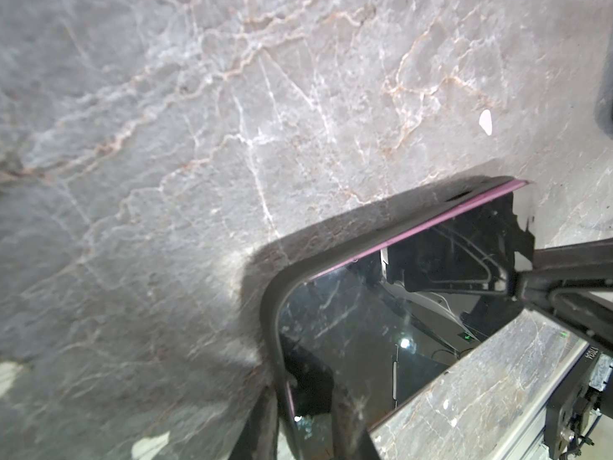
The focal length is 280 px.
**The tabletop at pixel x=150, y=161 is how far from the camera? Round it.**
About 7 cm.

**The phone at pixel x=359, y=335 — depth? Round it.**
About 10 cm.

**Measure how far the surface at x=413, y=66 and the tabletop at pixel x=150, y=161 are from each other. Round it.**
About 10 cm.

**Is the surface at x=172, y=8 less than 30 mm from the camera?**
No.

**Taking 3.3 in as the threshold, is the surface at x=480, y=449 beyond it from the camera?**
Yes.

